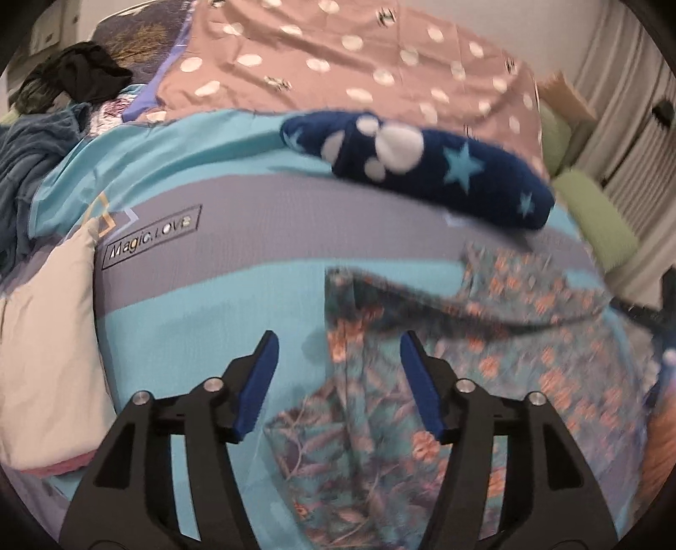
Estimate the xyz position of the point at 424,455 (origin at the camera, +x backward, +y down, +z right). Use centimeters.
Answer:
(-11.2, 10.5, 4.9)

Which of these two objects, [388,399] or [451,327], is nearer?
[388,399]

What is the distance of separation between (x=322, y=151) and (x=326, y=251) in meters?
0.163

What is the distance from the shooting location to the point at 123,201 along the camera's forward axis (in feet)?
0.921

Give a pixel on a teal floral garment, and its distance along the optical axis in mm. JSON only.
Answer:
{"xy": [486, 372], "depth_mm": 155}

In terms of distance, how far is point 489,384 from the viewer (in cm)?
14.9

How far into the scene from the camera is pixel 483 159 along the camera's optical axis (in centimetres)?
25.3

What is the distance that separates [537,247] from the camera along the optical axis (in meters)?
0.299

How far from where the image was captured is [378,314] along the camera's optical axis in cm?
15.8

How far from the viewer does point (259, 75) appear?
50.2 centimetres

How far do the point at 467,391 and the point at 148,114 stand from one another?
685 mm

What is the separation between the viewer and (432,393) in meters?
0.074

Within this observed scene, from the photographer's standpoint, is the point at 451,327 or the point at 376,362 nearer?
the point at 376,362

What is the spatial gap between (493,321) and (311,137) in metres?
0.281

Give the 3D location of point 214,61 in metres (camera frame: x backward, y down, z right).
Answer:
(-0.511, -0.604, -0.362)

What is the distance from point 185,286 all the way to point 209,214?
0.084 m

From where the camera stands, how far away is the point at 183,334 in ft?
0.542

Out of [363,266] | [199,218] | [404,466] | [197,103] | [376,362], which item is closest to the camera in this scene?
[404,466]

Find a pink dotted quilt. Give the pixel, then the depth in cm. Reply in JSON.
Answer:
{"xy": [359, 55], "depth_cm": 60.7}
